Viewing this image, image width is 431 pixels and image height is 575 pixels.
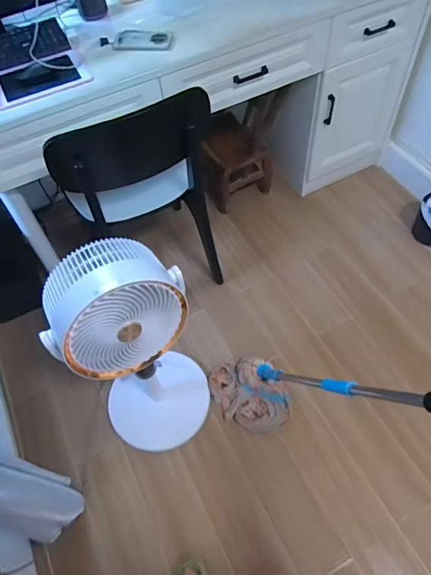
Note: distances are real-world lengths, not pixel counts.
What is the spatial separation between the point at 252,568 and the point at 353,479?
382mm

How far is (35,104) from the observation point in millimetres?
1126

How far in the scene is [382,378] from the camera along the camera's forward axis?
1.44 m

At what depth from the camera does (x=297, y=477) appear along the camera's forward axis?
125.3 cm

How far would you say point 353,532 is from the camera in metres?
1.17

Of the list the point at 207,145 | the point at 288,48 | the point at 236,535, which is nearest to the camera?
the point at 236,535

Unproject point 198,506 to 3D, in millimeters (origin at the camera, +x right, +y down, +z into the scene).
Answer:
(-50, 640, 1232)

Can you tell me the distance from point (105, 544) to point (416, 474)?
922 mm

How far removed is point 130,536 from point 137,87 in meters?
1.26

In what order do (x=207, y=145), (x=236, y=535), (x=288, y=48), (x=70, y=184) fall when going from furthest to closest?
(x=207, y=145) > (x=288, y=48) > (x=236, y=535) > (x=70, y=184)

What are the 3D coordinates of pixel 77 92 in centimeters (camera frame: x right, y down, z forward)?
(-37.7, -53.5, 115.3)

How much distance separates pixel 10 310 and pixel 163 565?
3.468 feet

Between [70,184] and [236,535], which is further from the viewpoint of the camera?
[236,535]

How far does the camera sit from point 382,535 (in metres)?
1.17

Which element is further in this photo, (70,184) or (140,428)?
(140,428)

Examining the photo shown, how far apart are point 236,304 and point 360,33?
3.317 ft

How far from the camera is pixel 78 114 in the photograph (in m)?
1.18

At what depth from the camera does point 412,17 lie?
4.726 feet

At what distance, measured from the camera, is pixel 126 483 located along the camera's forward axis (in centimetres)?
125.7

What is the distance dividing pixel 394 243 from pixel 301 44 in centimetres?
85.8

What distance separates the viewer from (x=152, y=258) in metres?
0.93

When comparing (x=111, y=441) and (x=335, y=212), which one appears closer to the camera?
(x=111, y=441)

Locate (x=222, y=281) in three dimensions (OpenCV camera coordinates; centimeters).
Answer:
(2.8, -2.2, 165.4)
